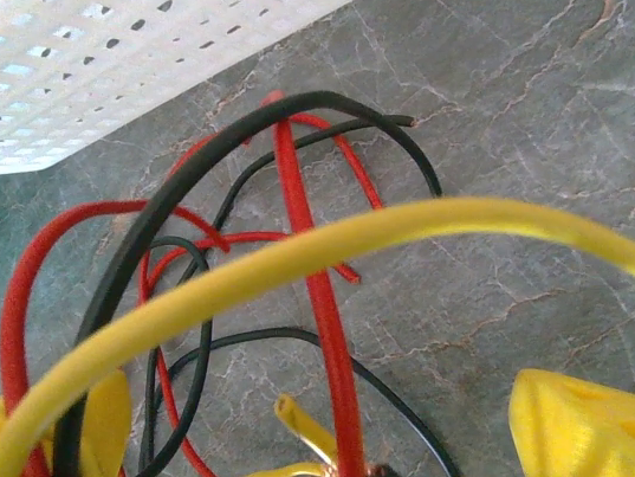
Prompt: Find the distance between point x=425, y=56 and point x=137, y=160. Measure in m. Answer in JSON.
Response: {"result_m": 0.130}

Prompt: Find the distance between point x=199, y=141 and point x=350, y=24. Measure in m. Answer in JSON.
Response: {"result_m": 0.075}

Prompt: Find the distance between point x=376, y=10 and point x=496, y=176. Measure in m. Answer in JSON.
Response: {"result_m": 0.071}

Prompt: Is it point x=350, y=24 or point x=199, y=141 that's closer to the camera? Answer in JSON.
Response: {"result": "point x=350, y=24"}

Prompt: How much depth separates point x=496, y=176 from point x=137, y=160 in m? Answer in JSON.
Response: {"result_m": 0.068}

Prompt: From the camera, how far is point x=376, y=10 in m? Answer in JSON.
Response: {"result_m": 0.155}

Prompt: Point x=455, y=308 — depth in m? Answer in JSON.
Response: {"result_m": 0.139}

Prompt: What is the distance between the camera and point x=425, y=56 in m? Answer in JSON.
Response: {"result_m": 0.147}

